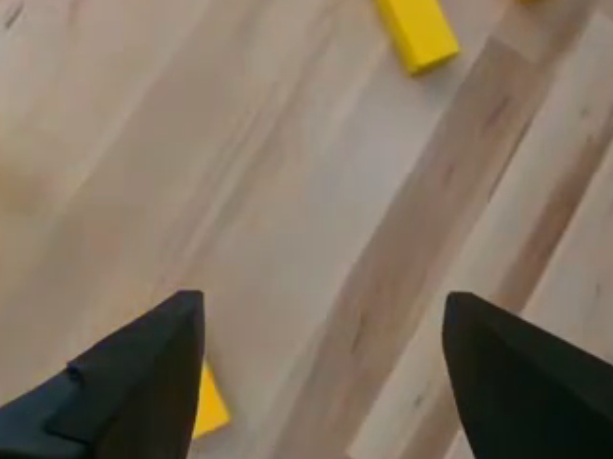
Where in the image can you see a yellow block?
[204, 401]

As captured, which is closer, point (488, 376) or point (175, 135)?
point (488, 376)

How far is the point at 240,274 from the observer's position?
30.2cm

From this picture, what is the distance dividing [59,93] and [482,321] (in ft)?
0.869

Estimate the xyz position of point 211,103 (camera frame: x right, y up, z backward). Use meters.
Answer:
(-0.048, 0.064, -0.309)

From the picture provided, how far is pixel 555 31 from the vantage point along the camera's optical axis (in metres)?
0.345

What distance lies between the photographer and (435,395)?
0.312 m

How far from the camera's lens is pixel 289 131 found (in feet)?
1.030

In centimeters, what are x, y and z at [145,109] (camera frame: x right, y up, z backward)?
(-8.1, 6.0, -30.3)

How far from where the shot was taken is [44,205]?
290mm

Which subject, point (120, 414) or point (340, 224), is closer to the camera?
point (120, 414)

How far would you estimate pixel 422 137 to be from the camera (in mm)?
325

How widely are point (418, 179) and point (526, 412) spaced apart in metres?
0.249

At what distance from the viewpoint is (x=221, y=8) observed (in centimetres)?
31.5

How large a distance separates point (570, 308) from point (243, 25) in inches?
8.89

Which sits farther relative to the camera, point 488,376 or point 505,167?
point 505,167

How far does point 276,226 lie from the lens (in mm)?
308

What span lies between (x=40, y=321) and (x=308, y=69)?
182 millimetres
